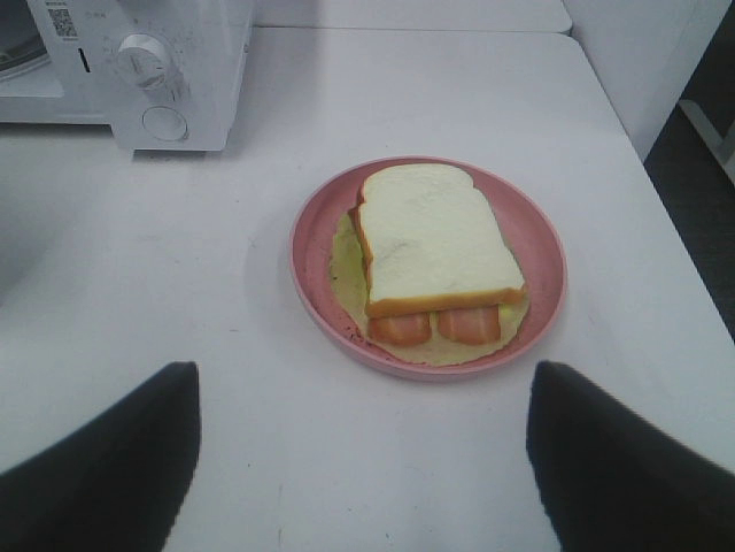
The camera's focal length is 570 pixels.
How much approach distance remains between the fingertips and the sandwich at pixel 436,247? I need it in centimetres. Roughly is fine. 27 centimetres
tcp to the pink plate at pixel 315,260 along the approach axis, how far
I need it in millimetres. 307 millimetres
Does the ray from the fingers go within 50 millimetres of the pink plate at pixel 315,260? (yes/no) no
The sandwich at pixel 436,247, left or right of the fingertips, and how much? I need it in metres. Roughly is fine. 0.05 metres right
